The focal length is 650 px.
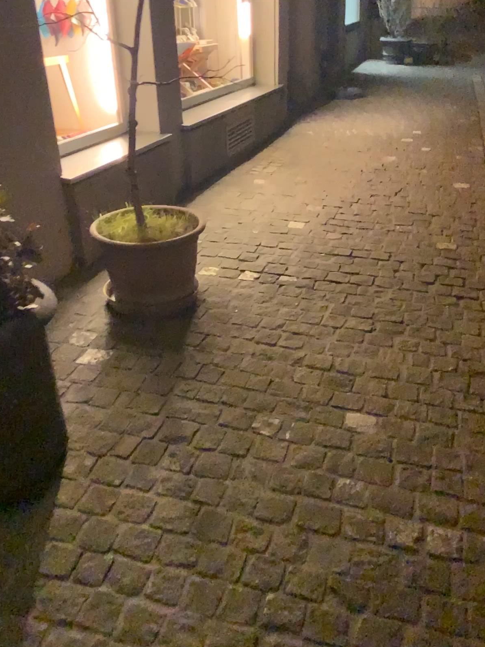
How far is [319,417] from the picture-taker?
213 centimetres

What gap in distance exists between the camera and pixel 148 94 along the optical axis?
12.6ft

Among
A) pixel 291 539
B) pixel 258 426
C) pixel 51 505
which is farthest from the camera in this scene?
pixel 258 426

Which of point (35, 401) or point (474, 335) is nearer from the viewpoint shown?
point (35, 401)

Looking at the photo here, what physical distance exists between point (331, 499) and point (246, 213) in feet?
7.96

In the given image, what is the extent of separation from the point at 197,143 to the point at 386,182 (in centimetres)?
132

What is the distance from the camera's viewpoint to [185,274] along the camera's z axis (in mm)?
2736

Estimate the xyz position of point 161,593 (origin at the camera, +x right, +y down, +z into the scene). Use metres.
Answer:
(-0.19, 0.64, 1.55)

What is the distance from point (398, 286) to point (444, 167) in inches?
81.8

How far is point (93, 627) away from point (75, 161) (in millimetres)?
2352

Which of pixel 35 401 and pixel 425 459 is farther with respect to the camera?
pixel 425 459

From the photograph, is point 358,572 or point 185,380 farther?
point 185,380

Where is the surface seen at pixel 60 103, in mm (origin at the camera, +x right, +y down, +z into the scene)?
(-862, -1040, 2999)

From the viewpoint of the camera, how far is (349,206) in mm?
3986

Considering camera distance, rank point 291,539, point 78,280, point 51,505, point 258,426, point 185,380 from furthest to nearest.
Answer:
point 78,280, point 185,380, point 258,426, point 51,505, point 291,539

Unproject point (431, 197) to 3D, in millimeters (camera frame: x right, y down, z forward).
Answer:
(1213, -804, 4126)

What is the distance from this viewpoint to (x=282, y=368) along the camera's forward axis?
7.83 feet

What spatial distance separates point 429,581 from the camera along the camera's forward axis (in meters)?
1.58

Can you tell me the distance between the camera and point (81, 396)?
7.32ft

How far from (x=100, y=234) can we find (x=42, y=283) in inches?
11.9

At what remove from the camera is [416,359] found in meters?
2.44

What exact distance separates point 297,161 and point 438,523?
3602mm

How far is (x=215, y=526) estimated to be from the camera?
5.66 ft
